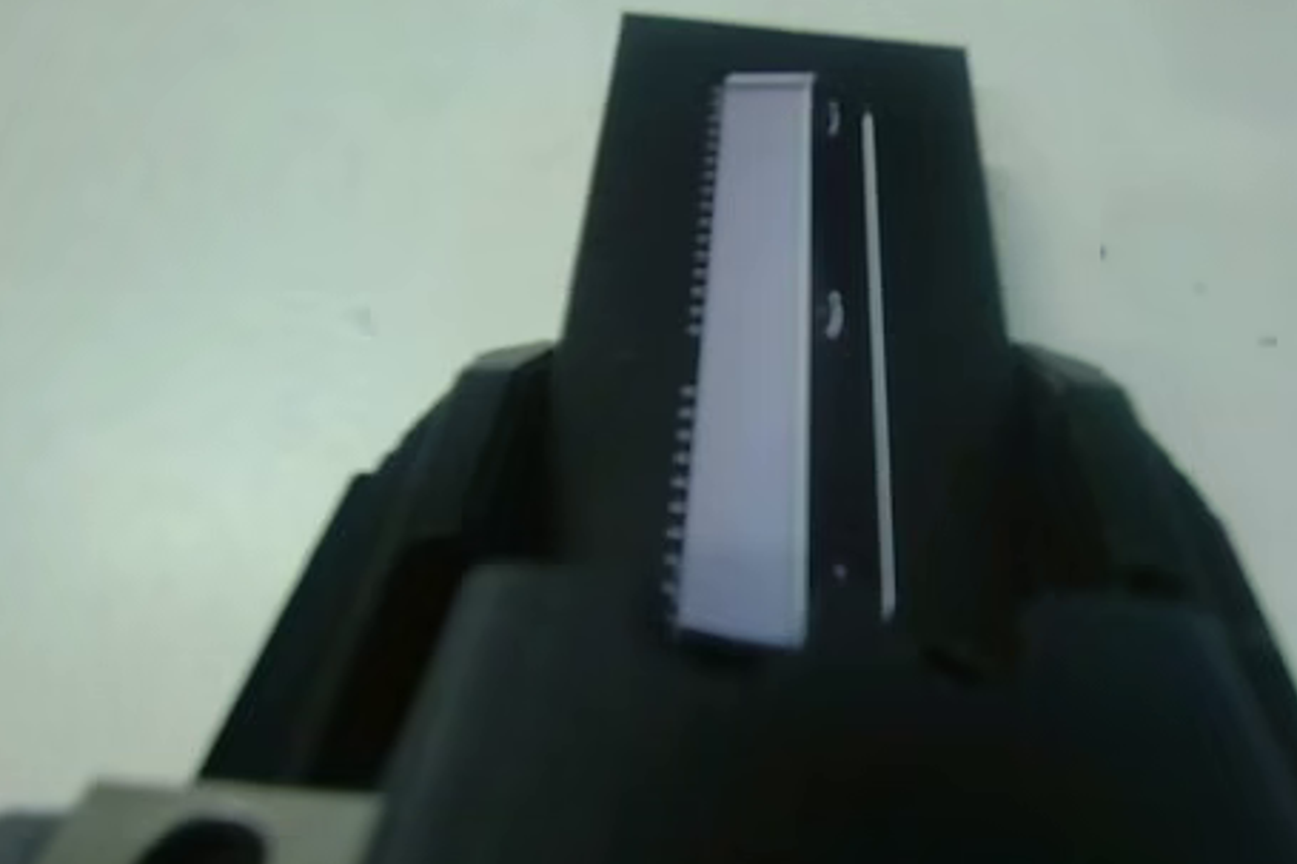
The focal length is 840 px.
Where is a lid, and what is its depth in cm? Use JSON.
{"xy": [785, 317], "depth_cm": 9.8}
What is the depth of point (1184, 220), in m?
0.143
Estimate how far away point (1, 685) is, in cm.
10.8
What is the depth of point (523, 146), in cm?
14.0
